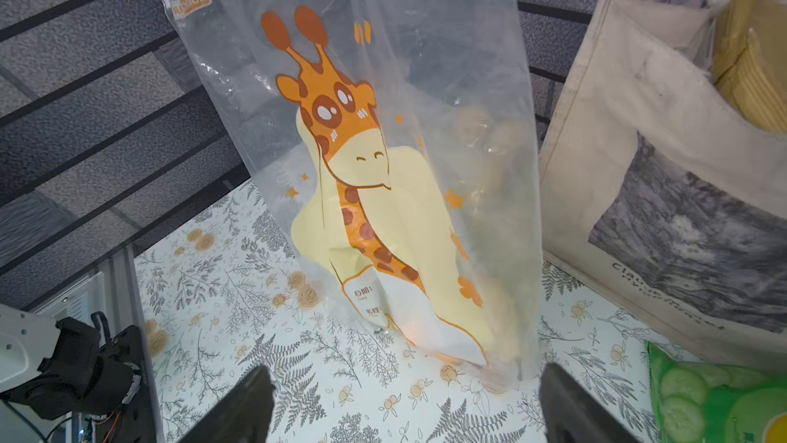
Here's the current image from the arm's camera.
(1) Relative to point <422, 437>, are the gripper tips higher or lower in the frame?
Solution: higher
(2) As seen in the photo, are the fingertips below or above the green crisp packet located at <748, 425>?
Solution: above
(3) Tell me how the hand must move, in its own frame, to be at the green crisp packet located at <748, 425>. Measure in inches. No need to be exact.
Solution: right by 11 inches; down by 7 inches; forward by 3 inches
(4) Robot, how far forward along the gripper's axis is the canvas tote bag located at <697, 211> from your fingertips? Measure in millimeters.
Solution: approximately 151 millimeters
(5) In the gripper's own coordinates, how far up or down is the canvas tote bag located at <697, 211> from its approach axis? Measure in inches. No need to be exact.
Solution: down by 1 inch
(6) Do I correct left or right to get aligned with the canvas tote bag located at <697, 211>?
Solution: right
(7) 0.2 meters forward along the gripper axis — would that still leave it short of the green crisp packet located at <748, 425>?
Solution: no
